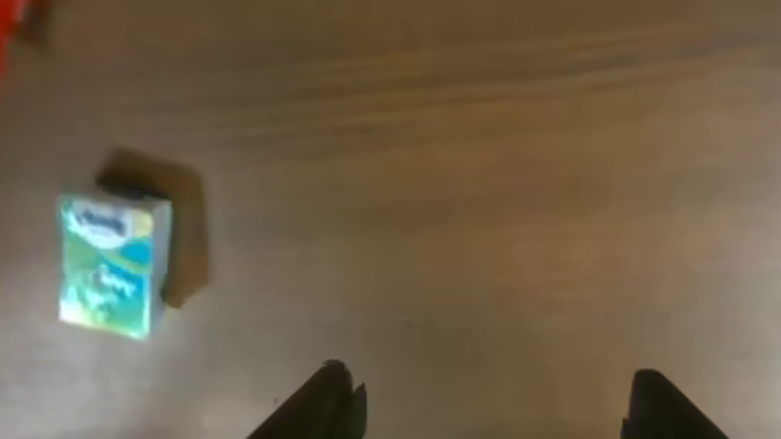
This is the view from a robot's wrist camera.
In this image, the depth of the box at (114, 227) is roughly 383 mm.
To fit around the box at (114, 227), the fingers should spread 54 mm.
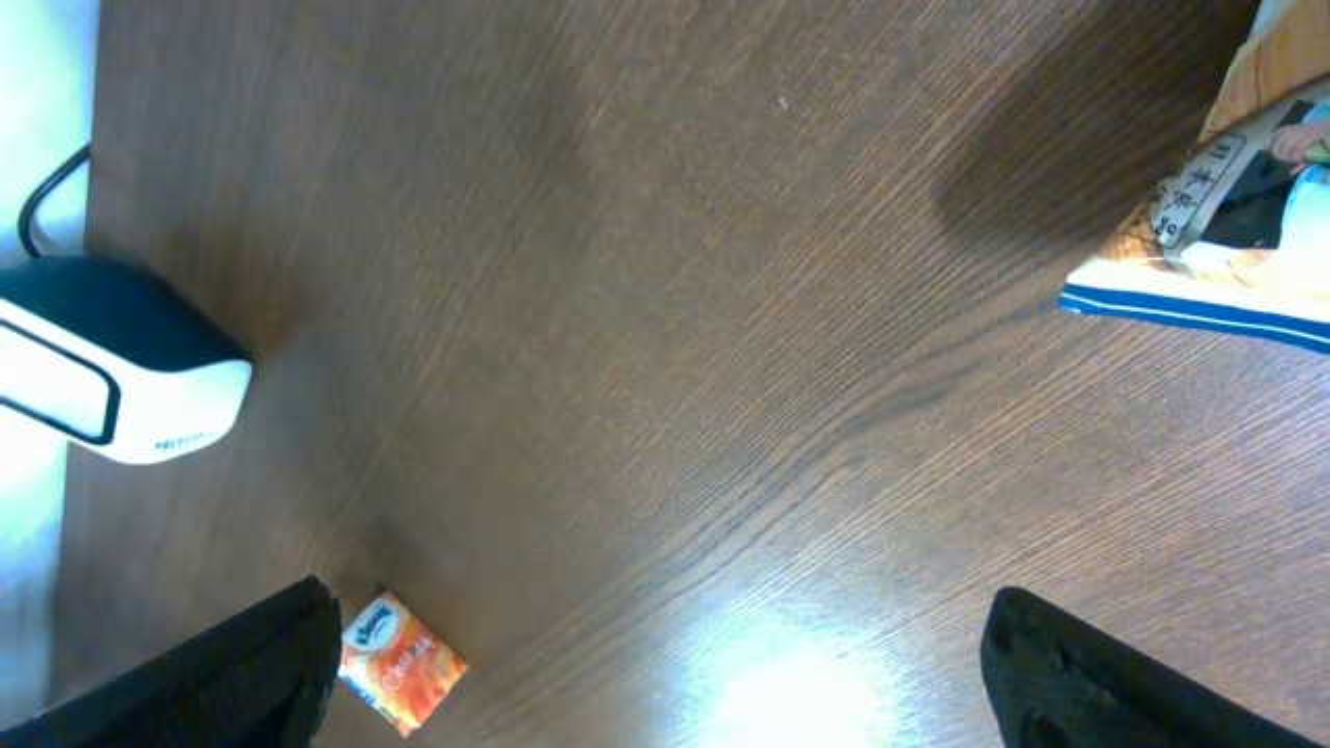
In this image, the depth of the small orange box at (404, 668) is roughly 430 mm.
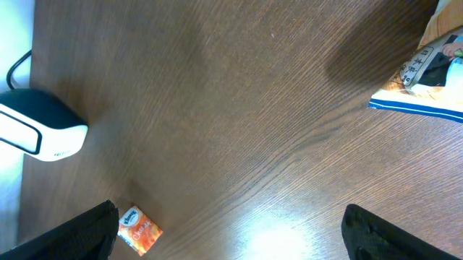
In this image, the depth of the small orange box at (140, 232) is roughly 430 mm.
